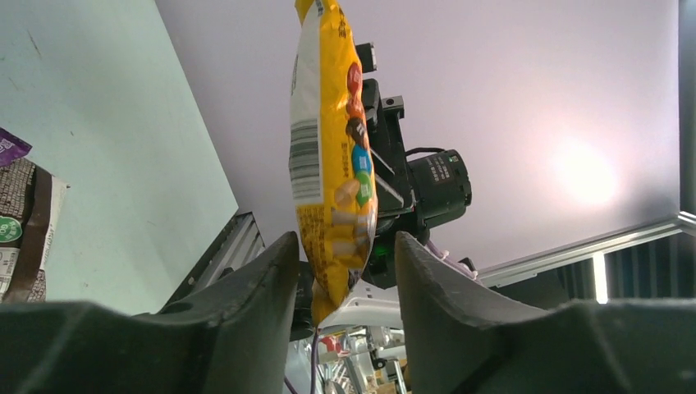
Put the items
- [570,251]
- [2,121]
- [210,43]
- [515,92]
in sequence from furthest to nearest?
[570,251], [515,92], [210,43], [2,121]

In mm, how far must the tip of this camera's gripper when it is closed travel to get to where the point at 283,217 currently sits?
618

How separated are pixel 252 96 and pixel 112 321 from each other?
2.254 ft

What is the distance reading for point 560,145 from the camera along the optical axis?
74.4 centimetres

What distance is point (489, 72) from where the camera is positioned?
690 mm

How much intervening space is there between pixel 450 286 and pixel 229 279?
0.190 ft

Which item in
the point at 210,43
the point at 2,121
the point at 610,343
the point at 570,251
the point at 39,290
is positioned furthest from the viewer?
the point at 570,251

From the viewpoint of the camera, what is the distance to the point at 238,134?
0.692 metres

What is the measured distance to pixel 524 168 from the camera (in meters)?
0.755

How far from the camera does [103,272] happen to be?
303mm

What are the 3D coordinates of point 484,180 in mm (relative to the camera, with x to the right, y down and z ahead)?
(291, -40, 760)

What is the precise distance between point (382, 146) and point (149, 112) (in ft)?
1.206

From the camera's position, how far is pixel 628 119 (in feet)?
2.411

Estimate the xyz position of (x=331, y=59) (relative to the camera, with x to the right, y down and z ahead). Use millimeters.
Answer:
(-7, -51, 129)

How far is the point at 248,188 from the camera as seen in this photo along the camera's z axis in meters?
0.725

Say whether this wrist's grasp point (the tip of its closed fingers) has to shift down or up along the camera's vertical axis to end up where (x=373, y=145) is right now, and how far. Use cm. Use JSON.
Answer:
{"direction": "up", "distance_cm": 5.3}

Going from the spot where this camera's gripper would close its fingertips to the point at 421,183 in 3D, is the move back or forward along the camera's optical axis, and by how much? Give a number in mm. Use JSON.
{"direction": "forward", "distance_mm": 160}

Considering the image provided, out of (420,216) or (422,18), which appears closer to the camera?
(420,216)

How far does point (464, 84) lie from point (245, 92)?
42.5 centimetres

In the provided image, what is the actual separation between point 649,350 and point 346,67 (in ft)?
0.395

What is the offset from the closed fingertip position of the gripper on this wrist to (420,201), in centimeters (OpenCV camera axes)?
(6.4, -1.5, 16.0)

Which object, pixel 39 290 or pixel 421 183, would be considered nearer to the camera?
pixel 39 290

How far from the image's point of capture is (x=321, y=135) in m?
0.126

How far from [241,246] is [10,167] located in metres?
0.420

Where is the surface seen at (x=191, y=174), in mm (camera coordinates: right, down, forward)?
(-238, -36, 528)

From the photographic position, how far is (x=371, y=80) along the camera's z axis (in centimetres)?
25.2

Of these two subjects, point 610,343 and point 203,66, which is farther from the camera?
point 203,66
